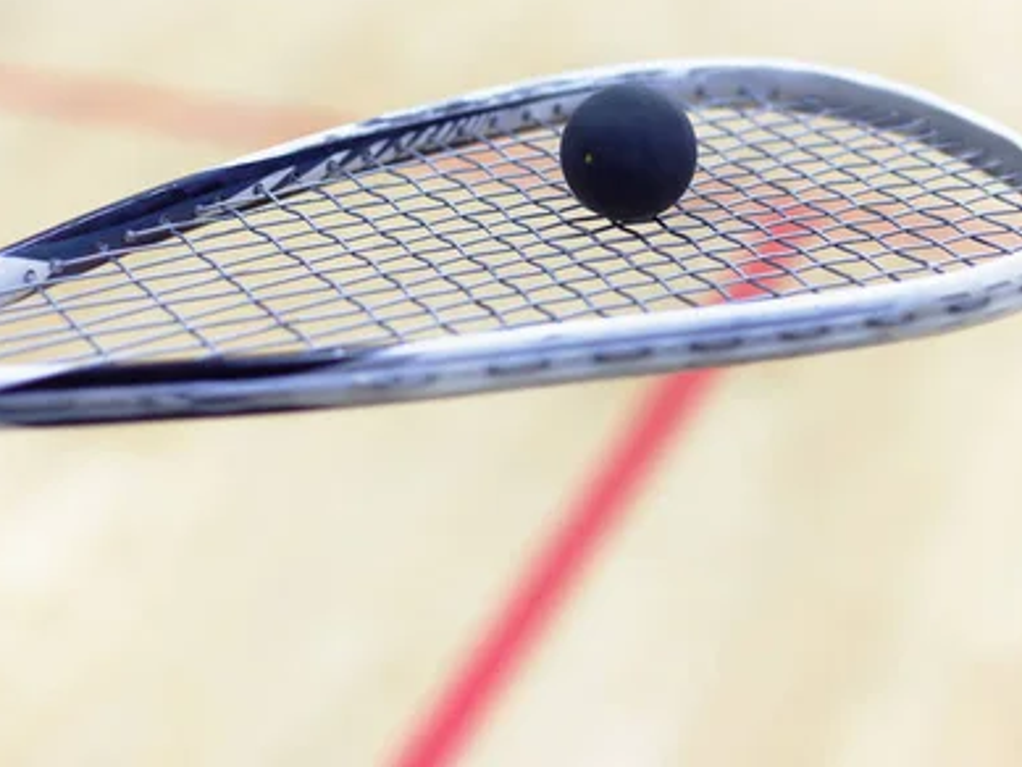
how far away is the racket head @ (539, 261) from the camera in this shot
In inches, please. 31.1 in
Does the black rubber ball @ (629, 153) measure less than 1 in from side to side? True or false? False
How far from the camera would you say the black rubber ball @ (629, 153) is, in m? 0.777 m
